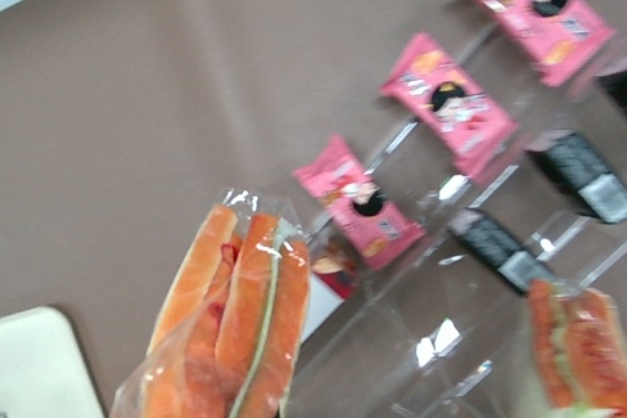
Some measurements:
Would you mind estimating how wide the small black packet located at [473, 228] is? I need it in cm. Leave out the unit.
2.8

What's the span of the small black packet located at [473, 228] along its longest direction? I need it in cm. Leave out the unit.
7.1

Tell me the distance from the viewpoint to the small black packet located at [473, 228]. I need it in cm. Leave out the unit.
36.1

